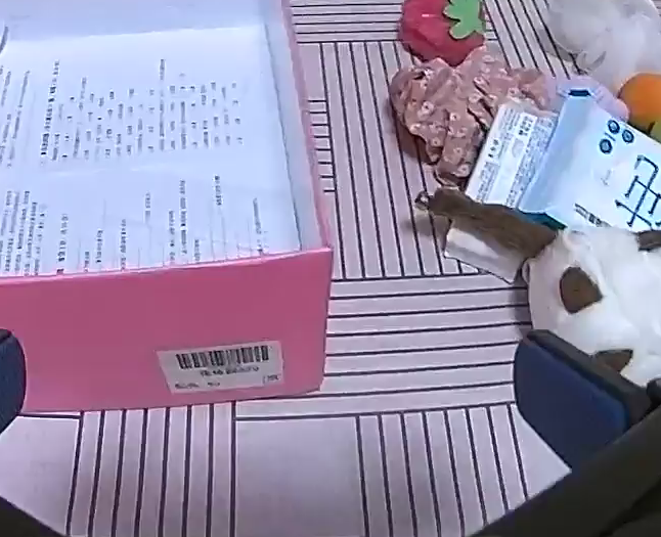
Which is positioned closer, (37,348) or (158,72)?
(37,348)

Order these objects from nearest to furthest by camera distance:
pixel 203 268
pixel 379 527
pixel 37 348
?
pixel 203 268, pixel 37 348, pixel 379 527

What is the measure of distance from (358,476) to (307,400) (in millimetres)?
45

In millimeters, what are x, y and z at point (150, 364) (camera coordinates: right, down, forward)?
(-73, 41, 308)

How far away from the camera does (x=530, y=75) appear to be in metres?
0.439

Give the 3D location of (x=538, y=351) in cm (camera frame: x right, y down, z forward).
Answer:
(3.7, 1.5, 13.3)

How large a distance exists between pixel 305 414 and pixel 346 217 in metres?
0.121

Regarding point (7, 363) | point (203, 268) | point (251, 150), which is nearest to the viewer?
point (7, 363)

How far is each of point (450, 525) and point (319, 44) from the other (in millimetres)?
331

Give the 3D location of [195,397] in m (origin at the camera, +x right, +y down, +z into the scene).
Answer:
(-0.060, 0.059, 0.338)

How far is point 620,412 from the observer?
10.5 centimetres

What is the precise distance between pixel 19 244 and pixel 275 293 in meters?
0.191

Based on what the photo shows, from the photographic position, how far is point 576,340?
1.044 ft

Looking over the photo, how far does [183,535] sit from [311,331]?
0.105 metres

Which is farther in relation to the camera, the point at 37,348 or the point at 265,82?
the point at 265,82

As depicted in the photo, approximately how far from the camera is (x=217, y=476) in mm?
329

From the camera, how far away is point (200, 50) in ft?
1.628

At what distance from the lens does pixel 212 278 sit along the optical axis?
265mm

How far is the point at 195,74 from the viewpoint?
483mm

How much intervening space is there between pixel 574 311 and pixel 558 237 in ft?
0.123

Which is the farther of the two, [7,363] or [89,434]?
[89,434]

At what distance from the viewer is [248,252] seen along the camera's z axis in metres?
0.400

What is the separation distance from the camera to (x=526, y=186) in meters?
0.385
